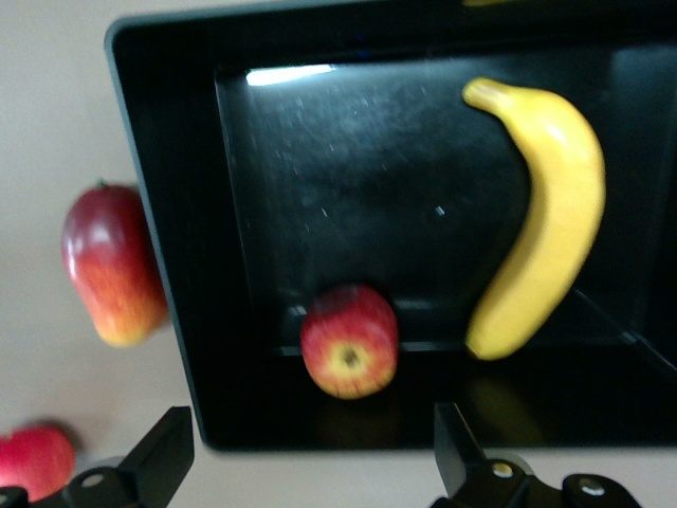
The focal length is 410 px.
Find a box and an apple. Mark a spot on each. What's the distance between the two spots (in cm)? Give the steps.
Box: pixel (313, 156), depth: about 28.5 cm
Apple: pixel (349, 328), depth: about 26.1 cm
Offset in the image plane: about 11.8 cm
Depth offset = 28.5 - 26.1 = 2.4 cm
Straight-line distance = sqrt(offset in the image plane^2 + depth offset^2) = sqrt(11.8^2 + 2.4^2) = 12.0 cm
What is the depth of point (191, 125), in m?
0.24
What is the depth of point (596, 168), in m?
0.24
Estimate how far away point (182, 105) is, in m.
0.23
